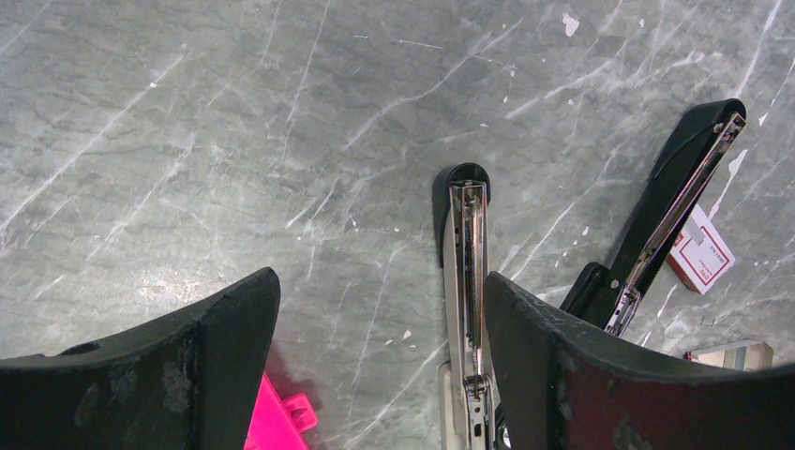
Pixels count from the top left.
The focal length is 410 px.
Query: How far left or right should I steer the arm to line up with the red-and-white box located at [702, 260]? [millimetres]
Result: Right 236 mm.
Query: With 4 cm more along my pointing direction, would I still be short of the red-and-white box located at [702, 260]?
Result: Yes.
